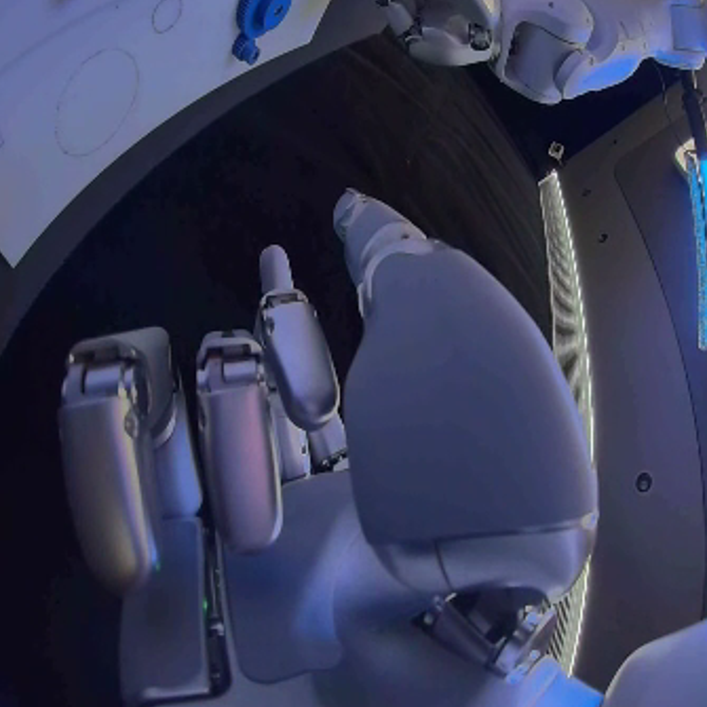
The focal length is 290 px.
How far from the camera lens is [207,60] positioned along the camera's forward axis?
6.58 inches

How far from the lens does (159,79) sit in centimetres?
13.7

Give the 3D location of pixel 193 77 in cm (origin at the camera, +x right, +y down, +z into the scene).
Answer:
(-13.7, -17.9, 16.8)

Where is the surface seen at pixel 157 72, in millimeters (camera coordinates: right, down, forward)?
(-142, -152, 131)

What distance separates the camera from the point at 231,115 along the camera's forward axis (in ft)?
0.98

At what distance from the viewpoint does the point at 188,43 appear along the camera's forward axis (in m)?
0.14

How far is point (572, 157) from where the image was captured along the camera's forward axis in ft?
6.46

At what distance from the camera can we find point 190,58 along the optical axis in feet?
0.49

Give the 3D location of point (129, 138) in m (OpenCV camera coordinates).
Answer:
(-0.176, -0.126, 0.153)

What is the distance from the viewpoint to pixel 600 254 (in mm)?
1485

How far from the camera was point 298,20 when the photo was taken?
0.755ft

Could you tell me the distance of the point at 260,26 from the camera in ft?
0.55
